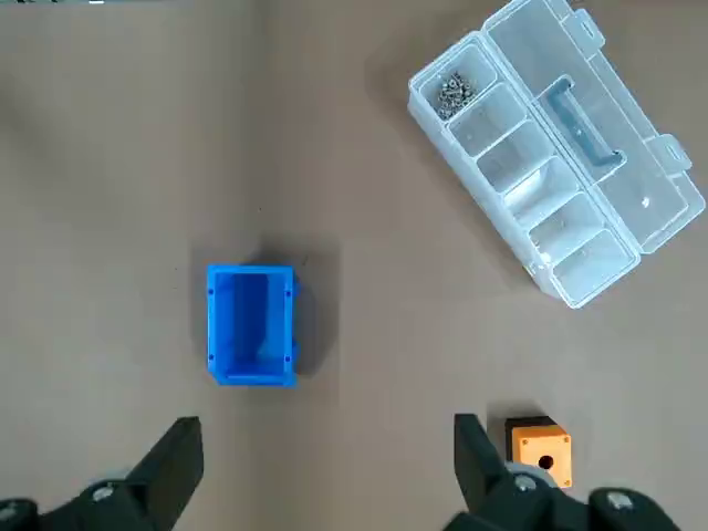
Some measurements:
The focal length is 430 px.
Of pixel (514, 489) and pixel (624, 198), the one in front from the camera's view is pixel (514, 489).
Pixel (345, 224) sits sixty-three centimetres from the camera.
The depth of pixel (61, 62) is sixty-two centimetres.
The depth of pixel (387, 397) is sixty-five centimetres.
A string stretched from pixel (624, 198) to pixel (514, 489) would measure sixty-three centimetres.
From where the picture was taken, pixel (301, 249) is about sixty-four centimetres away.
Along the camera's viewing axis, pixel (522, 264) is sixty-three centimetres out.
